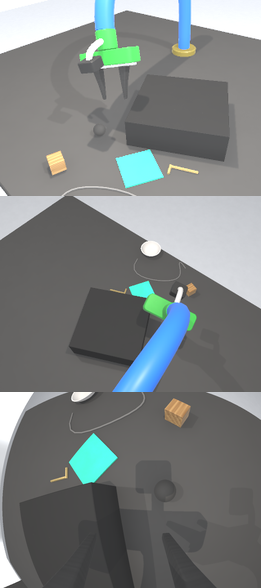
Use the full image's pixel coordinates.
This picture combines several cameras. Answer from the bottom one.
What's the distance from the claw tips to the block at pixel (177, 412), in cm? That's about 17.2 cm.
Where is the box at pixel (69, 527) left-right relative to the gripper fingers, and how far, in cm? Estimate: 7.6 cm left.
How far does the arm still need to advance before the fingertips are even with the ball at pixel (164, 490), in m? Approximately 0.058 m.
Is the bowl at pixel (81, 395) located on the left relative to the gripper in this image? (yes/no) yes
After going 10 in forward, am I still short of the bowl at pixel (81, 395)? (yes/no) no
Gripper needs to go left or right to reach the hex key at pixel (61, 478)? Left, judging by the image.
